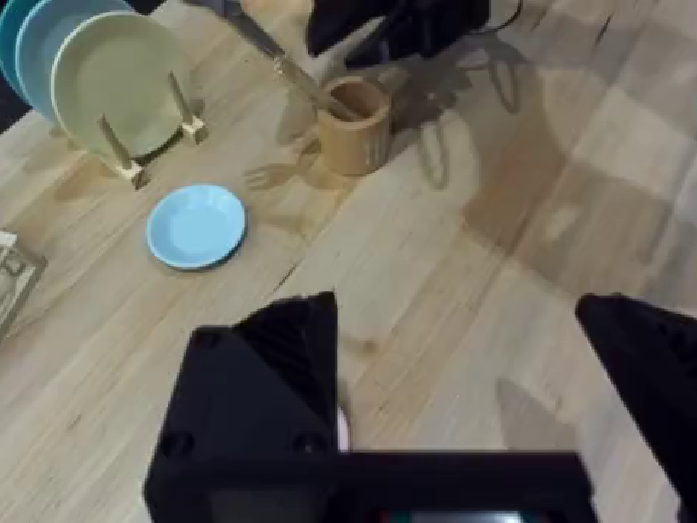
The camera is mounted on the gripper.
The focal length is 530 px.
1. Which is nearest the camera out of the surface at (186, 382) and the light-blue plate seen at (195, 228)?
the surface at (186, 382)
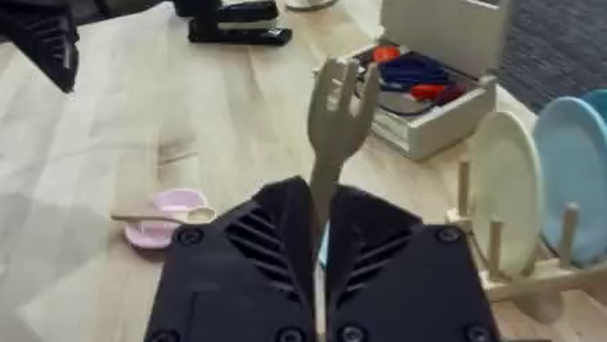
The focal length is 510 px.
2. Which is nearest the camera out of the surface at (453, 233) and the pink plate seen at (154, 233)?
the surface at (453, 233)
